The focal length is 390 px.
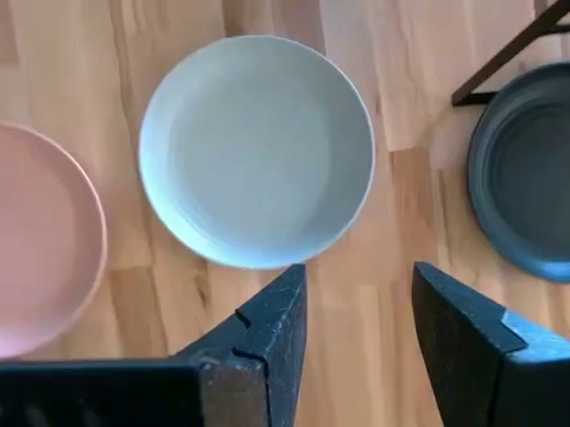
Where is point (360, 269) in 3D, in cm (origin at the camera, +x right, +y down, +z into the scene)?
(7.0, 5.2, 35.0)

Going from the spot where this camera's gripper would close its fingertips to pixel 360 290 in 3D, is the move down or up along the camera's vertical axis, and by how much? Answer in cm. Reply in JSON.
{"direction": "down", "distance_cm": 5.2}

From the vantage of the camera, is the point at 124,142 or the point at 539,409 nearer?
the point at 539,409

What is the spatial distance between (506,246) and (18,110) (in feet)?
1.472

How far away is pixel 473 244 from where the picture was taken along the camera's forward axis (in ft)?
1.129

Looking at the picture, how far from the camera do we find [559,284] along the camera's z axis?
0.340 m

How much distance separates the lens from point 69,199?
36.3cm

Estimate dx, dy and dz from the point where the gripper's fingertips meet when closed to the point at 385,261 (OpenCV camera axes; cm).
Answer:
(7.1, 2.6, 24.2)

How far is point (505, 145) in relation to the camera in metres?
0.332

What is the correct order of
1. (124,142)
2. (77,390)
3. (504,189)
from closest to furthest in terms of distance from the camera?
(77,390) < (504,189) < (124,142)

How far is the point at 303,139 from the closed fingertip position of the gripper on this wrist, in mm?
257

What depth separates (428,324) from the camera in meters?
0.089

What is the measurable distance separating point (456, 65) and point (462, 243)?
16.6cm

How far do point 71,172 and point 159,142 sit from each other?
0.289 feet

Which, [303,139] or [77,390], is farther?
[303,139]

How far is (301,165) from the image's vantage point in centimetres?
35.0

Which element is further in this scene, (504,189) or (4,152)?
(4,152)

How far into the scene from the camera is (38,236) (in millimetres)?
364

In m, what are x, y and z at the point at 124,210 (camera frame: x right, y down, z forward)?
(-0.142, -0.003, 0.361)

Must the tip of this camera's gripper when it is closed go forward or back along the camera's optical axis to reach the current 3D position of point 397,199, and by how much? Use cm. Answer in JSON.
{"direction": "forward", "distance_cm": 24.0}

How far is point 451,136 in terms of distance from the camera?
34.4 cm

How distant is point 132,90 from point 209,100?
70 mm

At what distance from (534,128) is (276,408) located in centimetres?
37.1

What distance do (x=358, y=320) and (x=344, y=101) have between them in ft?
0.651

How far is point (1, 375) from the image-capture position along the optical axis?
37 millimetres

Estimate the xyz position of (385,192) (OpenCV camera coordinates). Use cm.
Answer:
(9.3, -1.9, 34.8)

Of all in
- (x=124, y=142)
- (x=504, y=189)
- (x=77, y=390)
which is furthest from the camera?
(x=124, y=142)
